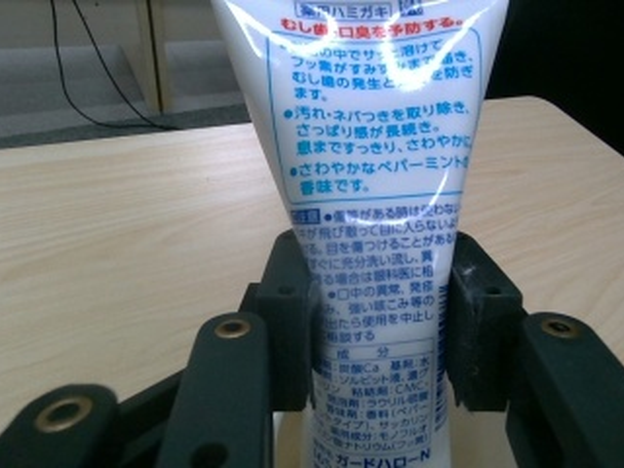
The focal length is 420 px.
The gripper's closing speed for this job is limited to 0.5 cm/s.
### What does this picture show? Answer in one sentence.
It shows a dark gripper holding a white tube with Japanese printing in front of a light wooden table.

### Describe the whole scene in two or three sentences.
A white toothpaste tube with blue and red Japanese text is held between the dark jaws of a gripper. Behind it is a table with a light wood-grain top. Dark cables hang down in the background at the upper left.

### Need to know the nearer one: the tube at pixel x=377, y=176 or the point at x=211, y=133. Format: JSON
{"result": "tube at pixel x=377, y=176"}

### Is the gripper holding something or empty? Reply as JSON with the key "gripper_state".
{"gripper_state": "holding something"}

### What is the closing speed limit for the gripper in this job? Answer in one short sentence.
The closing speed limit is 0.5 cm/s.

